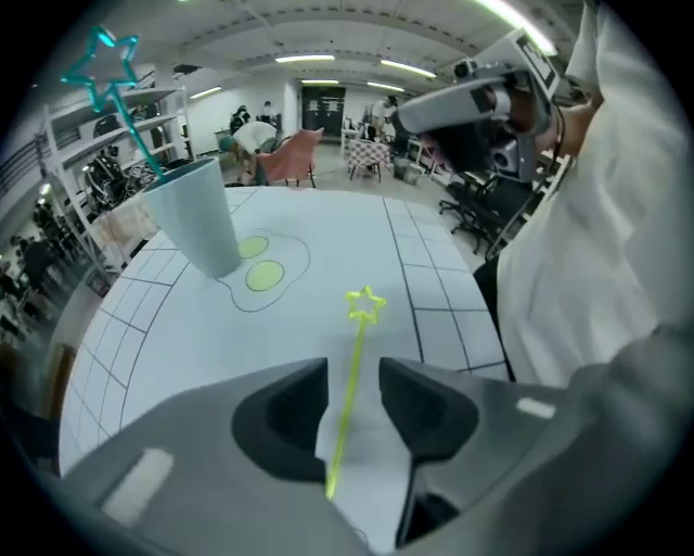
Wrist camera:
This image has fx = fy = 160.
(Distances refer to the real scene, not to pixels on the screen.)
Q: What is the direct line distance between point (230,270) and point (208,338)?
A: 85 mm
Q: Now determine: point (252,289) or point (208,338), which is farther from the camera?
A: point (252,289)
Q: Straight-line distance, point (380,158) to point (252,289)?
A: 3068 mm
Q: What's the camera's distance to point (380,158)?
A: 2380 mm
